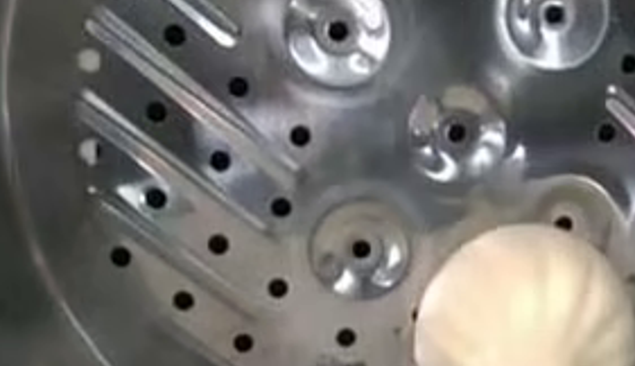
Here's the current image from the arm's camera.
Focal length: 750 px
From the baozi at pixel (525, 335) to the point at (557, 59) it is 9.4 centimeters.
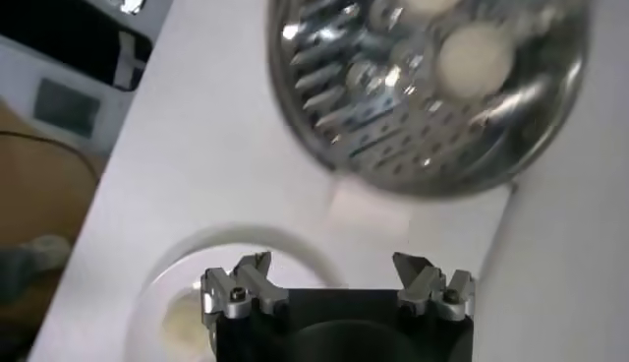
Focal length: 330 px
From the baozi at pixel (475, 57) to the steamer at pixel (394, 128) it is 11.1 centimeters.
